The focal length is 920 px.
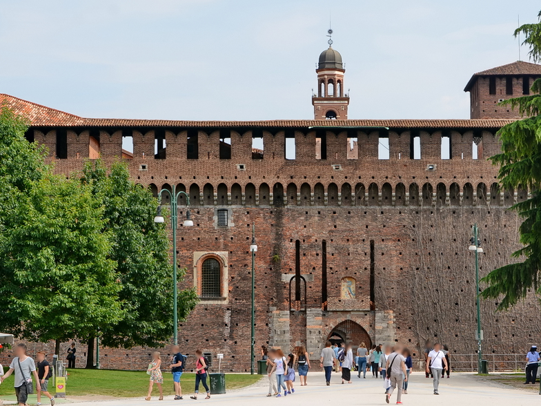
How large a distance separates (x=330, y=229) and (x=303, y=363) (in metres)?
18.3

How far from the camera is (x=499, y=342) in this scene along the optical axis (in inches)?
1742

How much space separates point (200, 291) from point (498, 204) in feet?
50.3

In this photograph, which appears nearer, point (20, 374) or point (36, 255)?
point (20, 374)

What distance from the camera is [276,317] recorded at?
1745 inches

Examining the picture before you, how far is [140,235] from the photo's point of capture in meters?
37.1

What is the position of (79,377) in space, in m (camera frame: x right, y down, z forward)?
(-5.96, 5.44, 28.95)

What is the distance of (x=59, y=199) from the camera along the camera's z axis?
32.1 m

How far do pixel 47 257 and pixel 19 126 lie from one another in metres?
6.09

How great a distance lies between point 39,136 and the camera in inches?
1761

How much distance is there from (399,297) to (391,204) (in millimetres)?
4583

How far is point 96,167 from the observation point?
128 feet

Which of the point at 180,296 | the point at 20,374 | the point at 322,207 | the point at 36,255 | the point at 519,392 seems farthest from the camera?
the point at 322,207

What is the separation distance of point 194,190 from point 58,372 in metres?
21.9

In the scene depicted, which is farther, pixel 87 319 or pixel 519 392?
pixel 87 319

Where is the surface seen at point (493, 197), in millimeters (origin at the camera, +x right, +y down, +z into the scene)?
(11043, -294, 45015)

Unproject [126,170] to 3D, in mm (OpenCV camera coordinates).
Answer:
(-6076, -1385, 39231)

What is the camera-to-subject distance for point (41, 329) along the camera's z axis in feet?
104

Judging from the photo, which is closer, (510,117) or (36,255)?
(36,255)

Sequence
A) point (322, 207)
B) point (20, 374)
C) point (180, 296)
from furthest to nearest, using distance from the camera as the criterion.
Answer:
point (322, 207)
point (180, 296)
point (20, 374)

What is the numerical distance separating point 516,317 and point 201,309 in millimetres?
15532

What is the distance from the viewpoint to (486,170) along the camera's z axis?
4471 centimetres

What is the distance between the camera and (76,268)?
30736mm
